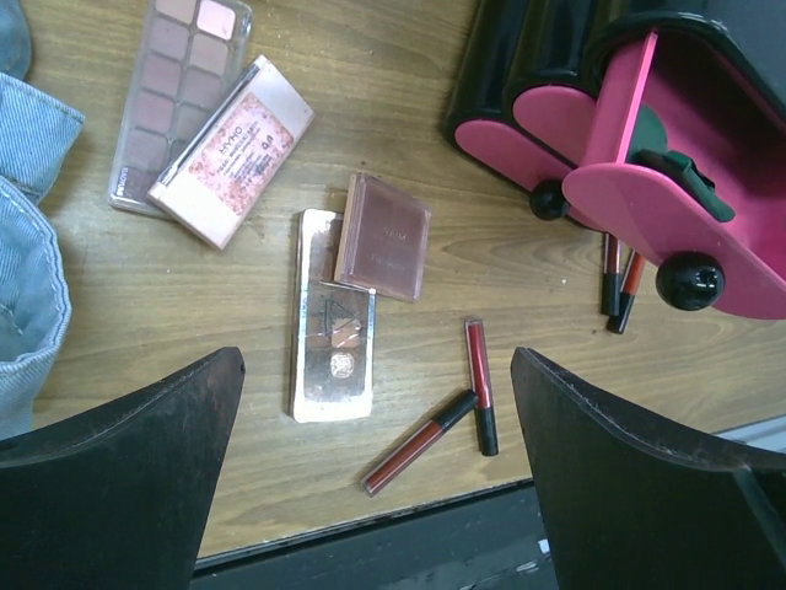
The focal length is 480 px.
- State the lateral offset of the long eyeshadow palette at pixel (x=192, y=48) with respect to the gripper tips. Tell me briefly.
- Probably 10.6 cm to the left.
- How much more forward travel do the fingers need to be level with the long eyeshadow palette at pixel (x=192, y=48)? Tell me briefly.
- 19.5 cm forward.
